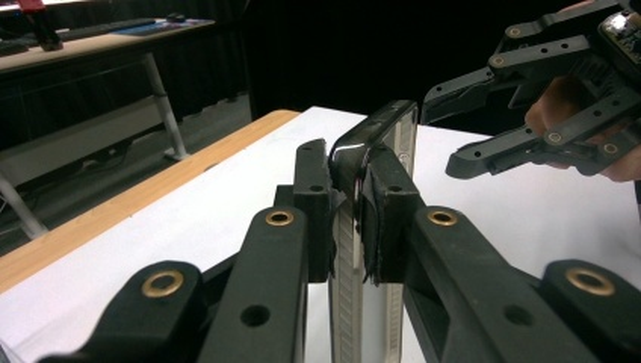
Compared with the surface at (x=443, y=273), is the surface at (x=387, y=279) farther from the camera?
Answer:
Yes
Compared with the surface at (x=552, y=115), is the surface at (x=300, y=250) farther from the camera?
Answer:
No
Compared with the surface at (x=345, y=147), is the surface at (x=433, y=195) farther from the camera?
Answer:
Yes
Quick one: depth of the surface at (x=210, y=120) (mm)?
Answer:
2337 millimeters
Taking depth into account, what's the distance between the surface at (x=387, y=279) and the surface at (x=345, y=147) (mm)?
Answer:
40 millimeters
